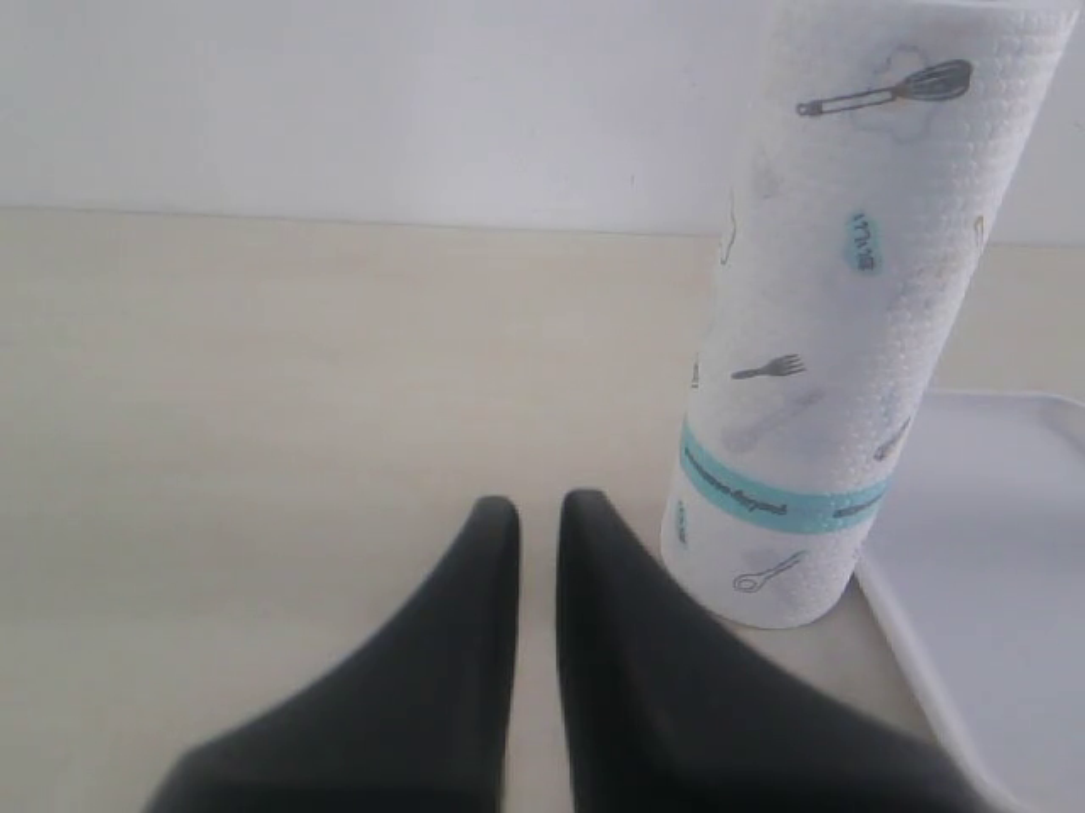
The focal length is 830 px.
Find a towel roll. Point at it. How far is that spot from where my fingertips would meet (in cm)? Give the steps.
Where the fingertips would meet: at (550, 591), depth ≈ 12.0 cm
Towel roll: at (840, 305), depth ≈ 25.9 cm
Forward = object depth − fingertip depth = 25.9 − 12.0 = 13.9 cm
Right of the fingertips ≈ 9.1 cm
Down from the fingertips ≈ -5.1 cm
Total distance = √(forward² + right² + down²) = √(13.9² + 9.1² + (-5.1)²) = 17.4 cm
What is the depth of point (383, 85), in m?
0.607
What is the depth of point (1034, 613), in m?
0.357
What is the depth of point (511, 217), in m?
0.674
